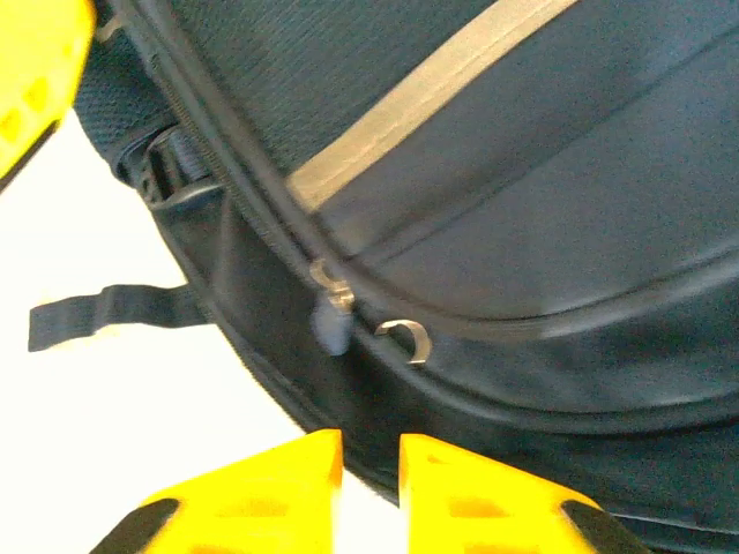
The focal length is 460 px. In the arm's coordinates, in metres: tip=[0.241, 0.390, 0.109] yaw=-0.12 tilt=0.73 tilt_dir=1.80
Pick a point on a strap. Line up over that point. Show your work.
Strap: at (77, 316)
Going straight down, the gripper lands at: (442, 427)
Error right in the image ≈ -0.192 m
Error up in the image ≈ 0.052 m
Image right, in the arm's axes = (cos(yaw), sin(yaw)) = (cos(-0.12), sin(-0.12)) = (0.993, -0.120)
Image up, in the arm's axes = (-sin(yaw), cos(yaw)) = (0.120, 0.993)
Move = error right × image right + error up × image up = -0.192 × (0.993, -0.120) + 0.052 × (0.120, 0.993) = (-0.184, 0.075) m
Target = tip + move = (0.241, 0.390) + (-0.184, 0.075) = (0.057, 0.465) m
Distance to move = √((-0.184)² + 0.075²) = 0.199 m
Lined up before the move (within 0.02 m)? 0.199 ≥ 0.02, so no
